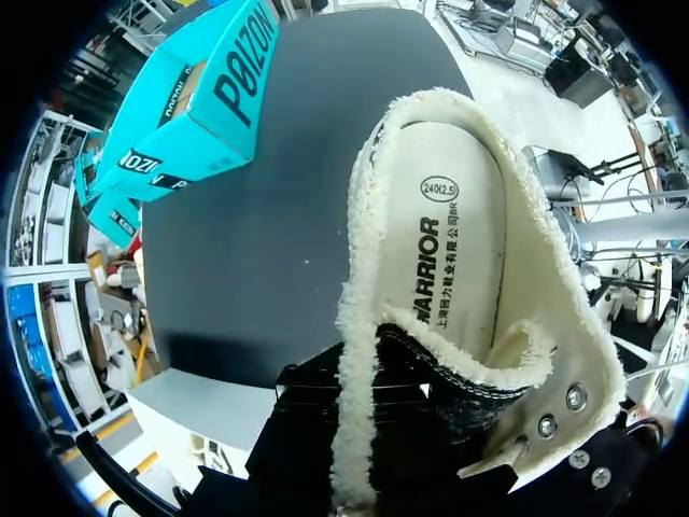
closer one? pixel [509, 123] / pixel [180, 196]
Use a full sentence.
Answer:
Comparing pixel [509, 123] with pixel [180, 196], the nearer to the camera is pixel [509, 123].
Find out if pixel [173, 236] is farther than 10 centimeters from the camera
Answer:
yes
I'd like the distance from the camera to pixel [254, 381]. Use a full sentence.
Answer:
From where the picture was taken, pixel [254, 381] is about 30.7 centimeters away.
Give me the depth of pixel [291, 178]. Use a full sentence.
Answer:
Along the camera's viewing axis, pixel [291, 178] is 29.4 centimeters out.
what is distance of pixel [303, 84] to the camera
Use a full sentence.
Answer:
Seen from the camera, pixel [303, 84] lies at a depth of 28.9 centimeters.
